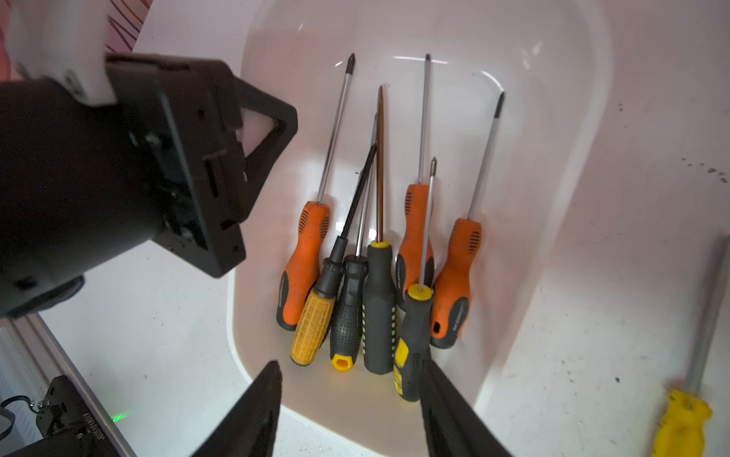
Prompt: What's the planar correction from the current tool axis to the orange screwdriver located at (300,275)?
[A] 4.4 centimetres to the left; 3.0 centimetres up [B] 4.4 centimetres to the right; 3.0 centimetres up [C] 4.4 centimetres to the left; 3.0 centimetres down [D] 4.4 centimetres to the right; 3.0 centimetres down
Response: C

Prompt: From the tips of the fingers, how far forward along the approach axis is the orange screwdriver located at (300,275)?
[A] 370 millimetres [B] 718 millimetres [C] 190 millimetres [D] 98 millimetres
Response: D

